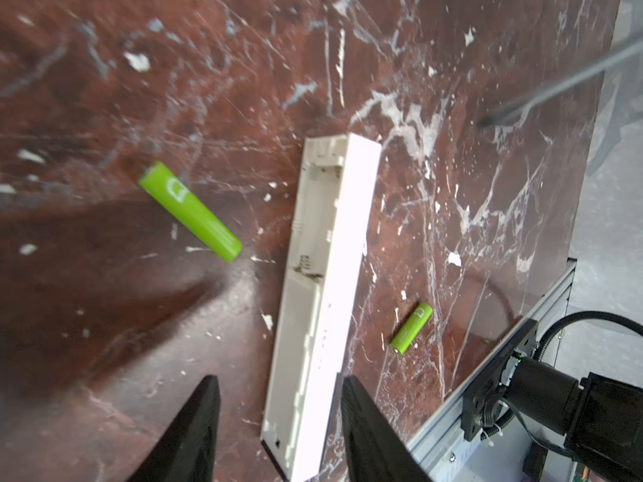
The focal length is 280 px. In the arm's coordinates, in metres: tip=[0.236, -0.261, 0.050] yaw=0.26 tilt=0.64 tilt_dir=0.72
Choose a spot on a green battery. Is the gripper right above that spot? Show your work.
Green battery: pixel (158, 181)
Spot straight below the gripper: (228, 337)
Gap right in the picture ≈ -0.027 m
Gap up in the picture ≈ 0.066 m
Picture right, in the arm's axes = (cos(yaw), sin(yaw)) = (cos(0.26), sin(0.26)) = (0.966, 0.257)
Picture up, in the arm's axes = (-sin(yaw), cos(yaw)) = (-0.257, 0.966)
Move = gap right × picture right + gap up × picture up = -0.027 × (0.966, 0.257) + 0.066 × (-0.257, 0.966) = (-0.043, 0.057) m
Target = tip + move = (0.236, -0.261) + (-0.043, 0.057) = (0.193, -0.204) m
Distance to move = √((-0.043)² + 0.057²) = 0.071 m
Lined up (within 0.02 m)? 0.071 ≥ 0.02, so no
